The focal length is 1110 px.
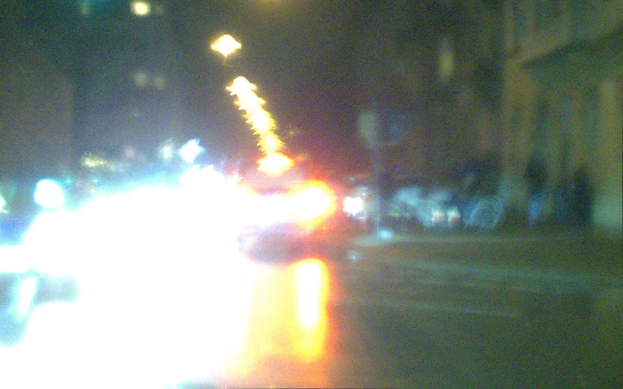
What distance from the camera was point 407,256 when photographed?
2089cm

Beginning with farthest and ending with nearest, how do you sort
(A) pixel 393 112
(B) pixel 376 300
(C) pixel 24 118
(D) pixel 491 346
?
(C) pixel 24 118
(A) pixel 393 112
(B) pixel 376 300
(D) pixel 491 346

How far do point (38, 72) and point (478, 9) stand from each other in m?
33.3

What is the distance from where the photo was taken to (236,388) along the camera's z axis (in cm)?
746

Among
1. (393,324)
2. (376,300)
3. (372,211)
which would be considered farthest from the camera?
(372,211)

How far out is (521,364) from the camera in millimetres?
8992

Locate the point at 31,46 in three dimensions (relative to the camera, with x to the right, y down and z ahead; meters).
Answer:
(-16.75, -8.62, 66.94)

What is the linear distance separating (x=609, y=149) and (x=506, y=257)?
33.2 feet

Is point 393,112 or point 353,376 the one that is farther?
point 393,112

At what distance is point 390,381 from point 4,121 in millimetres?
58343

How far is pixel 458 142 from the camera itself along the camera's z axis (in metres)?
55.3

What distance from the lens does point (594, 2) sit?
102 feet

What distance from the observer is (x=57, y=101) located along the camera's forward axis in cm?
6882

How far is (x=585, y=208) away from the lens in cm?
2541

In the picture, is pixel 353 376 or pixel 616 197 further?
pixel 616 197

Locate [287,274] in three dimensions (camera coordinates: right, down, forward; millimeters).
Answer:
(-473, 1751, 23478)

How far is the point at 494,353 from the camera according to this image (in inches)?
371

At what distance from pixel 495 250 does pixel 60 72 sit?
52419 millimetres

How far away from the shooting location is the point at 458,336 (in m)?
10.2

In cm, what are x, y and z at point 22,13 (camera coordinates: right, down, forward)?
(-1660, -1018, 6439)

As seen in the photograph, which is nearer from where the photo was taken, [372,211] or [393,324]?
[393,324]

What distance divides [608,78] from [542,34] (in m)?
5.26

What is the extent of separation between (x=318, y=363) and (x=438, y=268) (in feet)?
34.3
